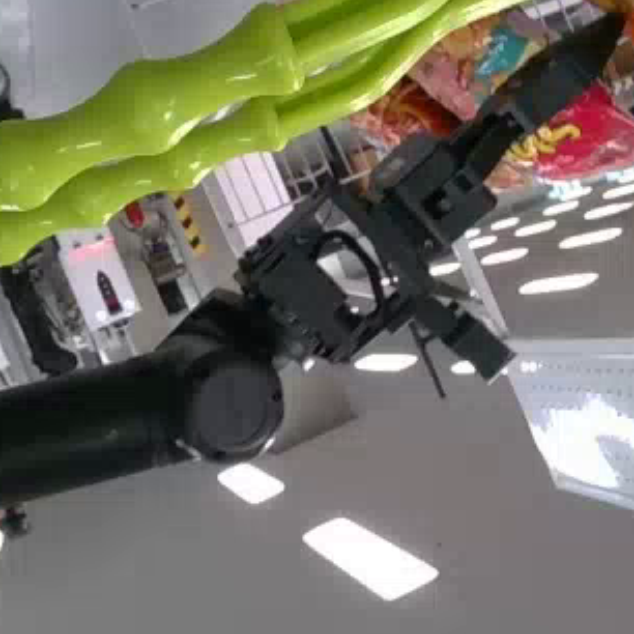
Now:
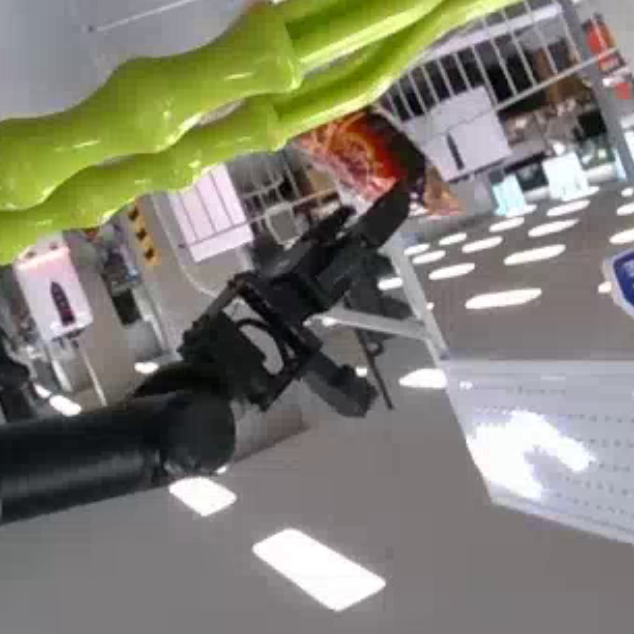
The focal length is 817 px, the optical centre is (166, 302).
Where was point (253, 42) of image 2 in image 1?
moved
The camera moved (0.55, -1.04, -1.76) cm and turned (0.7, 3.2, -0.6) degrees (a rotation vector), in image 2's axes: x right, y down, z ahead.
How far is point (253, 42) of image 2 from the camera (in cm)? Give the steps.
Match in image 1: it moved, so can't triangulate
Depth ≈ 13.0 cm
